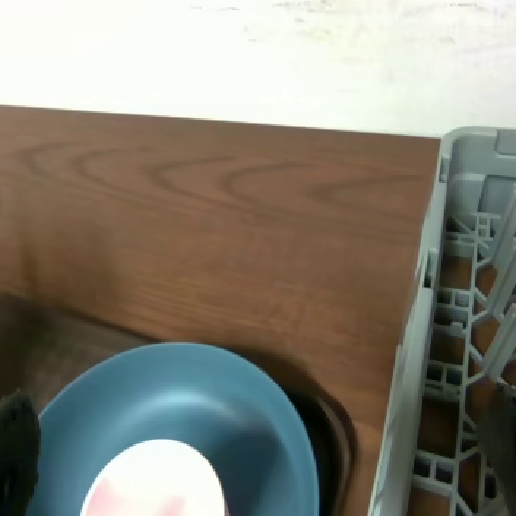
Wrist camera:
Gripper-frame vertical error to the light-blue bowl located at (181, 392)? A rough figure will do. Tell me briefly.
You'd move 6 inches down.
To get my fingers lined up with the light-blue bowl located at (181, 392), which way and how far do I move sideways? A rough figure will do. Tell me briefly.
Approximately 2 inches left.
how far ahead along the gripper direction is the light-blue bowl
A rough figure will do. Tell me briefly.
8 inches ahead.
